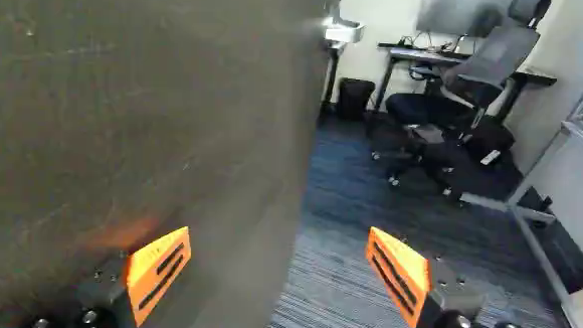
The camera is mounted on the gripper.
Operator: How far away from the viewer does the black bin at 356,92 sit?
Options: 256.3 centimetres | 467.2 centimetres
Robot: 256.3 centimetres
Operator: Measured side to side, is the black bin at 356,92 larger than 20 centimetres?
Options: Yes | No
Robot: Yes
